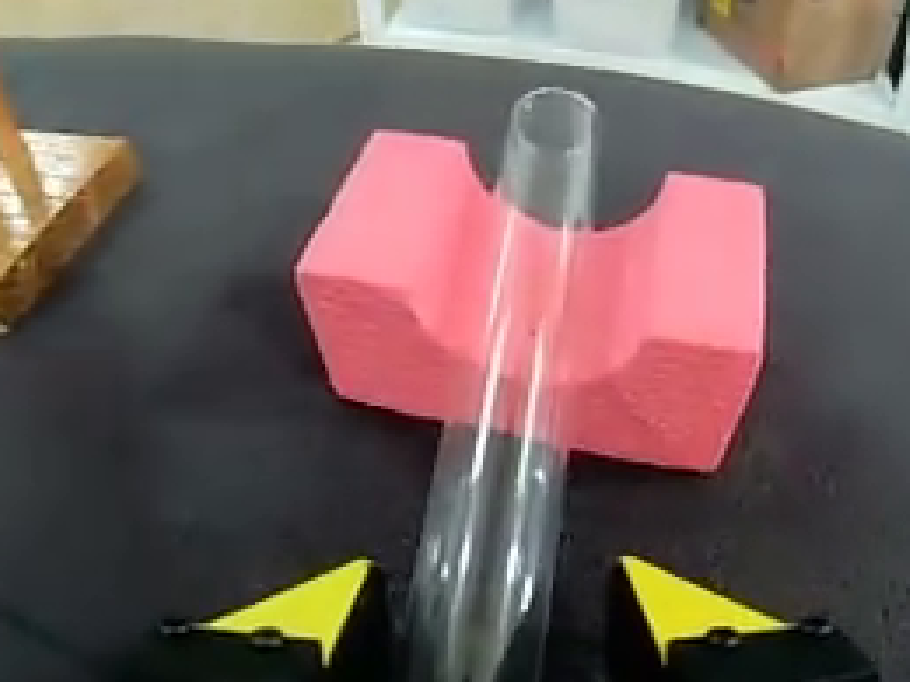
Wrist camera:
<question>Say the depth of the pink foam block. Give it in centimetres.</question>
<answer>About 11.5 centimetres from the camera.</answer>
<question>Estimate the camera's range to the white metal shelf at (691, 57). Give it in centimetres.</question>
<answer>About 141.8 centimetres.</answer>
